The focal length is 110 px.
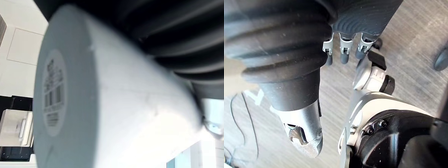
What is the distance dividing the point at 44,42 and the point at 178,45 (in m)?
0.08

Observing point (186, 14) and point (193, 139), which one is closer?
point (186, 14)

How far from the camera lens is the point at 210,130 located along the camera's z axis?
7.5 centimetres

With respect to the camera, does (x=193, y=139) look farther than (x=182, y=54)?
Yes

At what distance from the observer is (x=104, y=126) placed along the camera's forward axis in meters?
0.05

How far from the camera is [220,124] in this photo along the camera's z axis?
0.226 feet

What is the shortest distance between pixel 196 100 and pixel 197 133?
28 mm

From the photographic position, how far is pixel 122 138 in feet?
0.16

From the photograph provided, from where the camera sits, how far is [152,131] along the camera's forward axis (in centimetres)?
5.6

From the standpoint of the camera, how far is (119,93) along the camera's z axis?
49 millimetres

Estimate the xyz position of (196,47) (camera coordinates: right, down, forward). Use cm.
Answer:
(3.5, -1.5, 4.7)

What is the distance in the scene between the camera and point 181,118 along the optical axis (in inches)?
2.51

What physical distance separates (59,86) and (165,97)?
2.23 inches

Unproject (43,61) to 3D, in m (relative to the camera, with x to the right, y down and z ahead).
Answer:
(-0.046, -0.015, 0.079)

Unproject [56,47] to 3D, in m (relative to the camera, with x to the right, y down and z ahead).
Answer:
(-0.031, -0.020, 0.065)

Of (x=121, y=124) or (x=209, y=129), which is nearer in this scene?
(x=121, y=124)

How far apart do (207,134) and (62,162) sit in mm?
101

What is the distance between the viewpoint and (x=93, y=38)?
48 mm

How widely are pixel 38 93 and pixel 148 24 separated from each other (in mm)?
83

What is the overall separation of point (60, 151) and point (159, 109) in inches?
2.24

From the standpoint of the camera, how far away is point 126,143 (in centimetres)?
4.9
